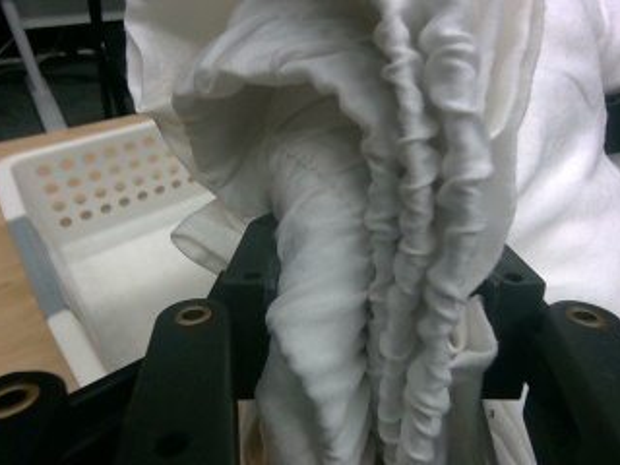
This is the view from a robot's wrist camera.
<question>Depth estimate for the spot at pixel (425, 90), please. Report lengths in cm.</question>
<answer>6.0</answer>
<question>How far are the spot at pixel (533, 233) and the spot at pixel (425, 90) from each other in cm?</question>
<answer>6.4</answer>
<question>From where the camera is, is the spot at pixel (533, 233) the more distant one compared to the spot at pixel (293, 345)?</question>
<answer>yes</answer>
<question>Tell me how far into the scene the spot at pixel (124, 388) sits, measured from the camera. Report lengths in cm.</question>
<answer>6.7</answer>
